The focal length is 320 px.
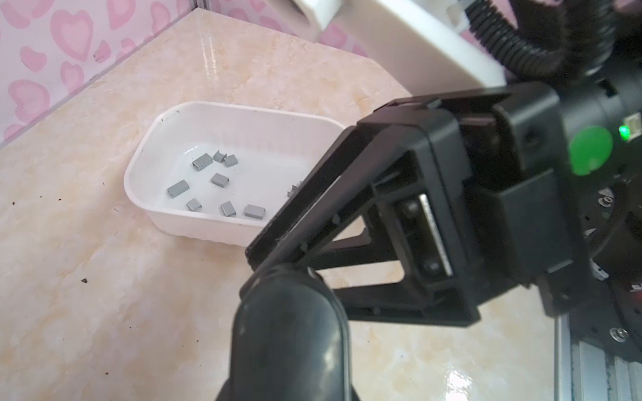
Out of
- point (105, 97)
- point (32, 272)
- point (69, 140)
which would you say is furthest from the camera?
point (105, 97)

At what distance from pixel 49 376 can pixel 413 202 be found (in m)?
0.349

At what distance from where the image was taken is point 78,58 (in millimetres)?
505

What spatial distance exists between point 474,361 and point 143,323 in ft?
1.060

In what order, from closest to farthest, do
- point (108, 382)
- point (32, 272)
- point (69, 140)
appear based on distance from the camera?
point (108, 382) → point (32, 272) → point (69, 140)

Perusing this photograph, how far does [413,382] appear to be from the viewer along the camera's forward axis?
0.984 feet

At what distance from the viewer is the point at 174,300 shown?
1.027 feet

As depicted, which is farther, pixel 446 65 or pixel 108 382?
pixel 108 382

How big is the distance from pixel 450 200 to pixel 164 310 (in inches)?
11.96

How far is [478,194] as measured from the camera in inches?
3.79

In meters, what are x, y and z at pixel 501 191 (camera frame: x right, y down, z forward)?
(0.047, -0.002, 0.090)

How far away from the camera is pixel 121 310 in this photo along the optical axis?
30.0 cm

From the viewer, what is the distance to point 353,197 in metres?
0.103

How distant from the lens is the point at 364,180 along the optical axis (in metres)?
0.100

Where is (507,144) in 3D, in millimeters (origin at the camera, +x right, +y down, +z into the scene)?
(47, -13, 89)

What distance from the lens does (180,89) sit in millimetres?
513

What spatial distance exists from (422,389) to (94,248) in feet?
1.202

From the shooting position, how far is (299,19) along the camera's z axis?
116 millimetres

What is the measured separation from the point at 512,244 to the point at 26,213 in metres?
0.481

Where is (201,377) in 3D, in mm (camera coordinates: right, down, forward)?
(-110, 151, 276)

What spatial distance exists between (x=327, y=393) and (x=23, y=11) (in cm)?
61.4

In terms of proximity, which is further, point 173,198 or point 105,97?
point 105,97

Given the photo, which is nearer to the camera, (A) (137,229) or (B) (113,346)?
(B) (113,346)
